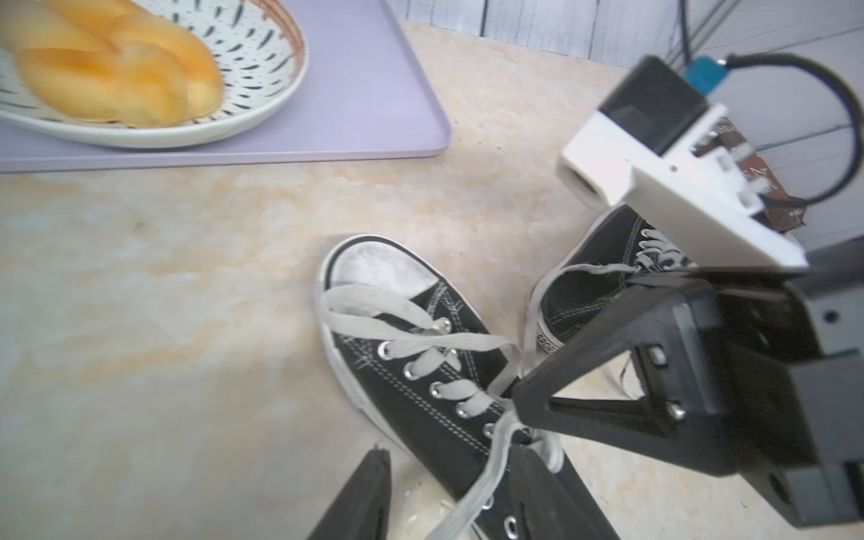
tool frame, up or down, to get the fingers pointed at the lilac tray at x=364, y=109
It's up in the gripper's frame.

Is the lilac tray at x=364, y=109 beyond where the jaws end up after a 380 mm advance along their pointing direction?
Nope.

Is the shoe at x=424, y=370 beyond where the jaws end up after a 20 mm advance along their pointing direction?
Yep.

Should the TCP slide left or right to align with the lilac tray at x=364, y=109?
I'm going with left.

